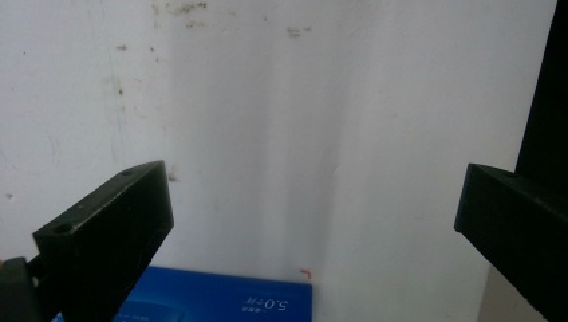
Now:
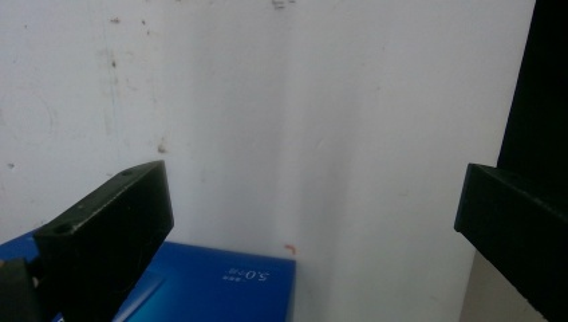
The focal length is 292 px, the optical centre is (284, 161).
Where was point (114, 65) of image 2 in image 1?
[121, 92]
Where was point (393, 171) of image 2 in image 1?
[409, 195]
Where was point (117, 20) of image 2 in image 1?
[124, 47]
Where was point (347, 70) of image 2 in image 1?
[364, 97]
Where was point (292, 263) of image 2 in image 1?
[309, 288]
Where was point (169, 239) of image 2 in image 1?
[180, 267]
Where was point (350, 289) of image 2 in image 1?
[366, 310]
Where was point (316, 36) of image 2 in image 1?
[333, 64]
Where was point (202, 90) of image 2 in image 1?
[215, 118]
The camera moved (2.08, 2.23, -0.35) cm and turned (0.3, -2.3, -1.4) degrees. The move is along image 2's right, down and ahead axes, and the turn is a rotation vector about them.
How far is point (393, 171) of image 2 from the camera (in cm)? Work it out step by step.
In image 1: (409, 195)
Lens distortion: small
Corrected for the turn = (409, 195) rotated by (-0.3, 2.3, 1.4) degrees = (422, 200)
Parallax in x = 422 - 393 = 29 px
Pixels from centre = 422 - 284 = 138 px
Depth = (focal length * move right - pixels from centre * move ahead) / parallax = (292 * 2.08 - 138 * (-0.35)) / 29 = (607.36 - (-48.3)) / 29 = 655.66 / 29 = 22.6 cm
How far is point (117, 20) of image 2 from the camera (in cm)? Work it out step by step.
In image 1: (124, 47)
Lens distortion: small
Corrected for the turn = (124, 47) rotated by (-0.3, 2.3, 1.4) degrees = (142, 47)
Parallax in y = 47 - 20 = 27 px
Pixels from centre = 47 - 161 = -114 px
Depth = (focal length * move down - pixels from centre * move ahead) / parallax = (292 * 2.23 - (-114) * (-0.35)) / 27 = (651.16 - 39.9) / 27 = 611.26 / 27 = 22.6 cm
